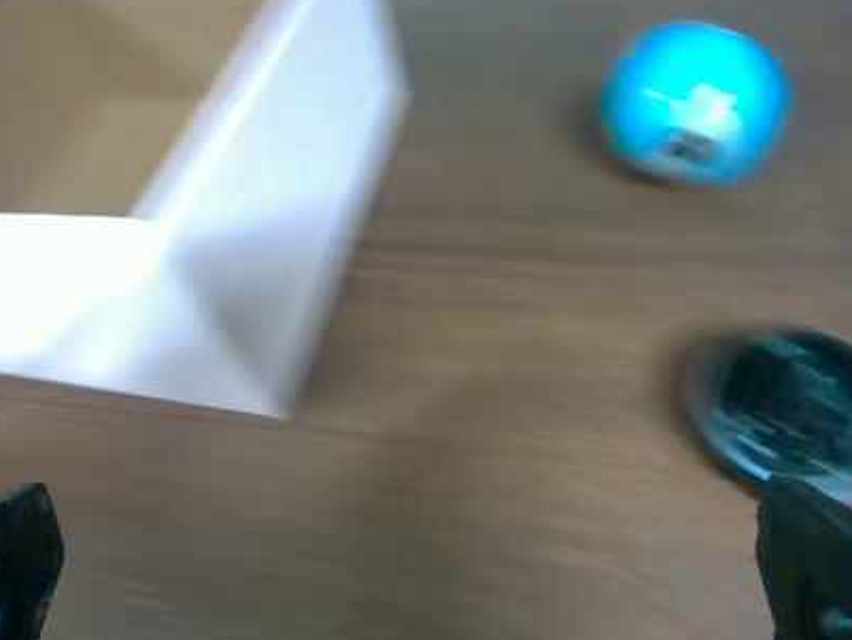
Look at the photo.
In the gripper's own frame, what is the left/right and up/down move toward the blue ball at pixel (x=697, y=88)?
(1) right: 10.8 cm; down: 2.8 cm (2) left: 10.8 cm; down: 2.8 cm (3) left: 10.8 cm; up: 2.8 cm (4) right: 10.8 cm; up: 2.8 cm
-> 4
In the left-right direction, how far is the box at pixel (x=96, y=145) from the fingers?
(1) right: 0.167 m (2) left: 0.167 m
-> 2
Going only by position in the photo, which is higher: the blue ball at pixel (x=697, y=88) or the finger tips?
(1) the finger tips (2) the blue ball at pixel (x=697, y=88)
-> 2
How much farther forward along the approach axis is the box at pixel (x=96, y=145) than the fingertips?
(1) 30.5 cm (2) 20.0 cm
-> 1
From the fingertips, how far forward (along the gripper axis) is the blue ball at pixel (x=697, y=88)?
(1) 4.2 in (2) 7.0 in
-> 2
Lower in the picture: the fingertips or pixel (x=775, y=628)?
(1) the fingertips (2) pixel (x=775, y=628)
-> 2
